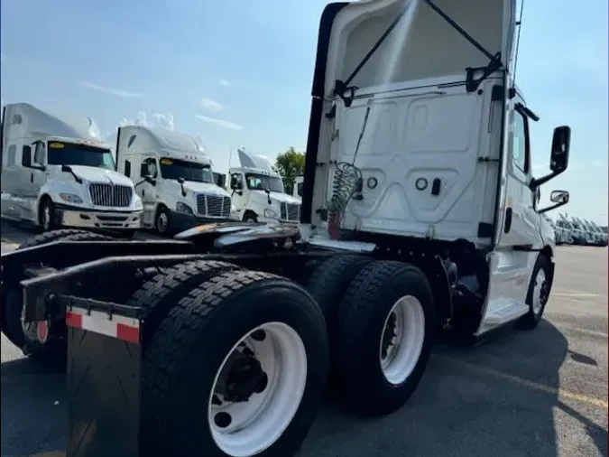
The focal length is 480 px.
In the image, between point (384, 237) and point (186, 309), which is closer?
point (186, 309)

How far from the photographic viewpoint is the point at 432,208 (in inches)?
197

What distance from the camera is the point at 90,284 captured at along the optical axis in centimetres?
267

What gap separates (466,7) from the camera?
500cm

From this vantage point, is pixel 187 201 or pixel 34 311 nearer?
pixel 34 311

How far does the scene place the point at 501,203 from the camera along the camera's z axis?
462cm

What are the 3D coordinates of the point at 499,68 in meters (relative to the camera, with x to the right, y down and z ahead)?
(1.86, -1.53, 4.63)

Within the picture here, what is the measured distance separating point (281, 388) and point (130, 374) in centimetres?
98

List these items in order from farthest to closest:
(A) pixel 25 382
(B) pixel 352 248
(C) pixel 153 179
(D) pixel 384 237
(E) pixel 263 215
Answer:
(E) pixel 263 215
(C) pixel 153 179
(D) pixel 384 237
(B) pixel 352 248
(A) pixel 25 382

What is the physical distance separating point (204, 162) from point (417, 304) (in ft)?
40.1

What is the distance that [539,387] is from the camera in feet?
14.4

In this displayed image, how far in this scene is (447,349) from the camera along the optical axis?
213 inches

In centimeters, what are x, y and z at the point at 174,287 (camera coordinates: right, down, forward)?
(-67, 30, 249)

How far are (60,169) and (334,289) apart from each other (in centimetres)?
1151

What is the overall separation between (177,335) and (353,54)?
14.4 feet

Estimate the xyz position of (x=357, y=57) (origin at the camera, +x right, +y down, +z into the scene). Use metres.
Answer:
(0.62, -1.98, 5.60)

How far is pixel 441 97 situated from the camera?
498 cm

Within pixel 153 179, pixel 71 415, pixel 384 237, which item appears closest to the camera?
pixel 71 415

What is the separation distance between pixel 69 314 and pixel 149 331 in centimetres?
39

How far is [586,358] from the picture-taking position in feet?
18.1

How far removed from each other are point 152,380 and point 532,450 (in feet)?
8.45

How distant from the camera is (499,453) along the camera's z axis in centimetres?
313

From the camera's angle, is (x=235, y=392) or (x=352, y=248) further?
(x=352, y=248)
